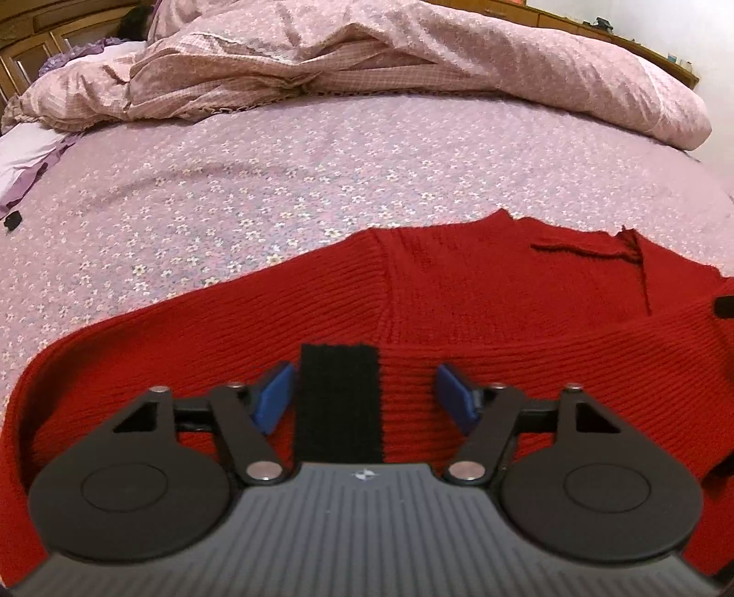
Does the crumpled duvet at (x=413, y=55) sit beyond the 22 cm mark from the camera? yes
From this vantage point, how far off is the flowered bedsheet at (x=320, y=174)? Relative to the camera, the flowered bedsheet at (x=320, y=174) sits at a depth of 31.8 cm.
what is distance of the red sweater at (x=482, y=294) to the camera The red sweater at (x=482, y=294) lies at roughly 19.9 cm from the camera.
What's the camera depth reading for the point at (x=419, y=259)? Looking through the camera, the point at (x=419, y=259) is about 21.5 cm away.
